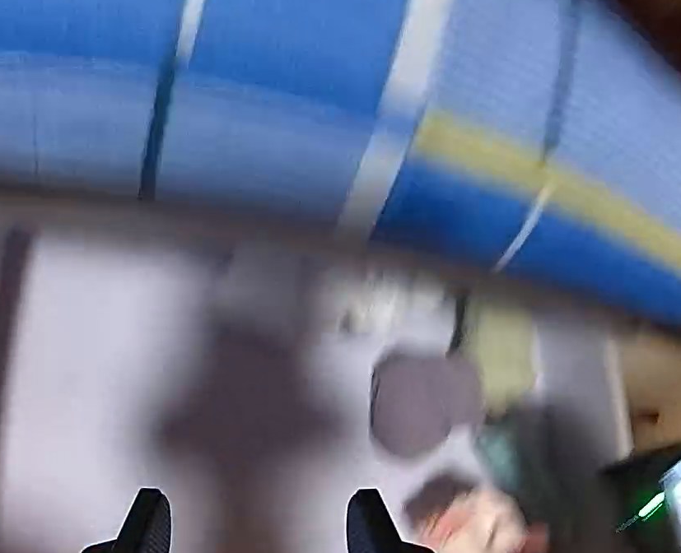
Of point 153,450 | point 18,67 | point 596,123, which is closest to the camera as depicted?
point 18,67

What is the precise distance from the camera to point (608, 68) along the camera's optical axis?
112mm

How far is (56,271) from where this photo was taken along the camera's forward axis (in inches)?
11.03

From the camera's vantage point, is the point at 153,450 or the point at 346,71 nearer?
the point at 346,71

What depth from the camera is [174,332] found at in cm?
29.6

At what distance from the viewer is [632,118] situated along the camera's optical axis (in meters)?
0.12

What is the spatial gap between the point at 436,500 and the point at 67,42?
33.9 cm

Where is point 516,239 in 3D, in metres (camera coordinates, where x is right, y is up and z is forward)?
(0.044, 0.010, 0.121)

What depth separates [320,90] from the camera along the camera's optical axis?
9.3 cm

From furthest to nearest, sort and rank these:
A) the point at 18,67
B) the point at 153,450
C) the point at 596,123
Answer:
the point at 153,450
the point at 596,123
the point at 18,67

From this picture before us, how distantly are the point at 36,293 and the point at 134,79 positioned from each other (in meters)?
0.24

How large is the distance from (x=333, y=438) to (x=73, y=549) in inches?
6.82

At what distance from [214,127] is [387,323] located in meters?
0.23

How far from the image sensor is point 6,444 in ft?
0.73

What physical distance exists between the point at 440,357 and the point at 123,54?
29.8 centimetres

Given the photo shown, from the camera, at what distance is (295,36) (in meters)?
0.09

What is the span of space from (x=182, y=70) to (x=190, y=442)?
9.34 inches

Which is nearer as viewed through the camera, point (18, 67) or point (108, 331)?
point (18, 67)

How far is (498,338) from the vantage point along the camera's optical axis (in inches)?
14.14

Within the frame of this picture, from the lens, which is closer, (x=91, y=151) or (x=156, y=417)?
(x=91, y=151)

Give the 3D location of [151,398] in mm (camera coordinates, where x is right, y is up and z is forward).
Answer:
(-108, -69, 272)

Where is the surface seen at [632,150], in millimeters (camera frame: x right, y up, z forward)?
(83, 39, 124)

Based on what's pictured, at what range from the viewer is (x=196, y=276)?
0.32 metres
